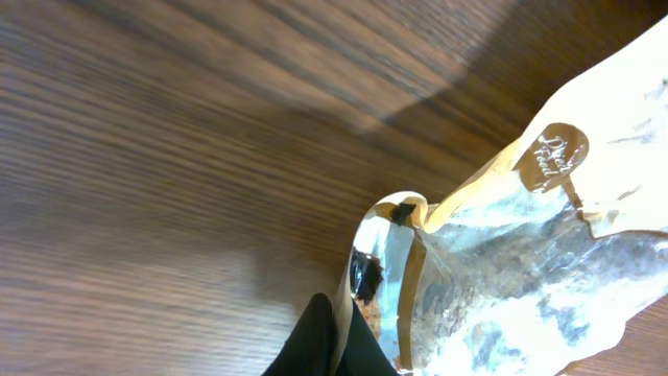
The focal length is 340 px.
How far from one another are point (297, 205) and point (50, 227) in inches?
2.58

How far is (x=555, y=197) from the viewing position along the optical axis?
0.14 m

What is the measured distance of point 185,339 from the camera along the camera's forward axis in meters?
0.11

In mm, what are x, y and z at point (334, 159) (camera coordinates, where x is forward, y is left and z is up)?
(107, -1, 9)

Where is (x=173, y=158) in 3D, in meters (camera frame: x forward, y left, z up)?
(0.092, 0.043, 0.008)

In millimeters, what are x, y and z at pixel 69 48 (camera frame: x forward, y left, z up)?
(79, 62, 33)

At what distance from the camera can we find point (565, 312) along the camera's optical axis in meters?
0.15

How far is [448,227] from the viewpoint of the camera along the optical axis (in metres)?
0.12

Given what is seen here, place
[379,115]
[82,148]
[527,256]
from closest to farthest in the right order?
[82,148] → [379,115] → [527,256]

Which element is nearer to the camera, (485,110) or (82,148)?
(82,148)

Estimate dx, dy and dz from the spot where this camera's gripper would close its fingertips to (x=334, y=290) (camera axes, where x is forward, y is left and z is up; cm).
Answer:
(2.4, -0.1, -0.2)

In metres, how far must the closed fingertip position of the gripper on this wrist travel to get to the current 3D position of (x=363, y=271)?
0.02

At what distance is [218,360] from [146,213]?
5.5cm

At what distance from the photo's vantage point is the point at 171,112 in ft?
0.29

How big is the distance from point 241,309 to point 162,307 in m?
0.02

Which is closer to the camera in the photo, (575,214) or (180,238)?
(180,238)

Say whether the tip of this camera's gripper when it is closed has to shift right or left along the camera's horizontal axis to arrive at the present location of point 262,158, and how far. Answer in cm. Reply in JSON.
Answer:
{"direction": "left", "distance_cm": 2.0}

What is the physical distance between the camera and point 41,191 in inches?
3.32

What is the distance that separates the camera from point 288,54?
0.10 m

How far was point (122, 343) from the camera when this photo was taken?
100 mm

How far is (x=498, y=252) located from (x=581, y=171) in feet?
0.16

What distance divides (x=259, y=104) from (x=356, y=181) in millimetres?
39

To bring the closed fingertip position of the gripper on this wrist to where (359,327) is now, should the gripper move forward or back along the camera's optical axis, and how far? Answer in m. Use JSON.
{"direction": "back", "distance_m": 0.023}

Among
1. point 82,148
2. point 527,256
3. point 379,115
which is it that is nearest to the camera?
point 82,148

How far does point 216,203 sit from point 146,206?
18 mm

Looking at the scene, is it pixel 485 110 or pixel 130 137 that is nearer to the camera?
pixel 130 137

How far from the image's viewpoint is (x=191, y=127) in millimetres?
92
